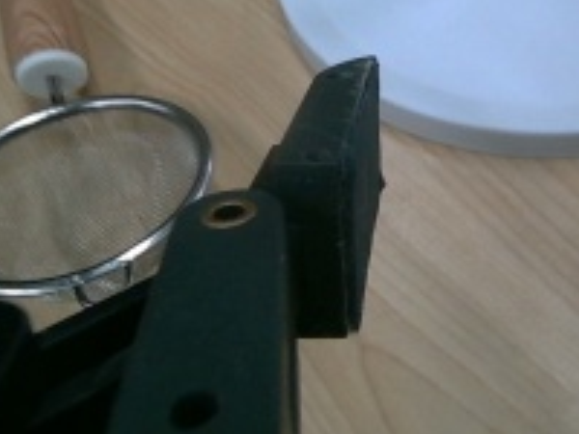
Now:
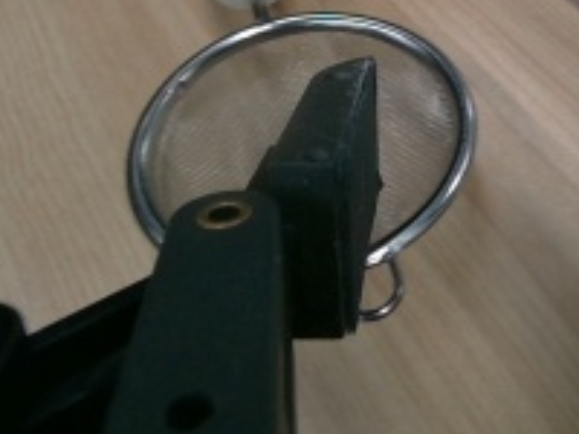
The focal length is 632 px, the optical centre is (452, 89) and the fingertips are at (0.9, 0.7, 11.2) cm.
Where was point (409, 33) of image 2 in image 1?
[179, 109]
